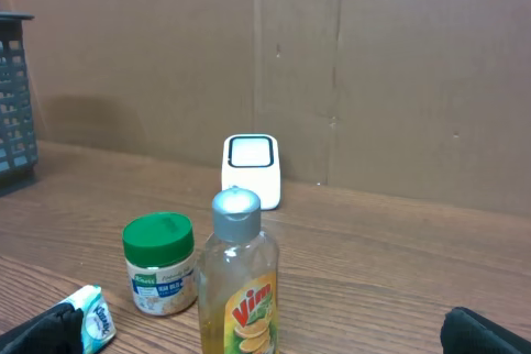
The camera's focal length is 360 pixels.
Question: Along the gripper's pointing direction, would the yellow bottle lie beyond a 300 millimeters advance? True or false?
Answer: false

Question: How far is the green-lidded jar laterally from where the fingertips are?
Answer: 108 millimeters left

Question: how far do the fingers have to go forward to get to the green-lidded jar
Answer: 211 millimeters

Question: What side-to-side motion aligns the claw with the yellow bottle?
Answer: 23 millimeters left

